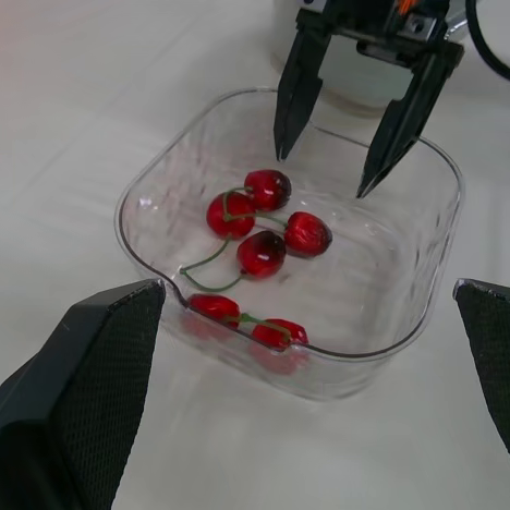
**Give me the depth of the glossy red cherry at column 262, row 253. (Unit: centimetres)**
25.0

**Tell me the width of the glossy red cherry at column 262, row 253 in the real world. (Unit: centimetres)**
2.9

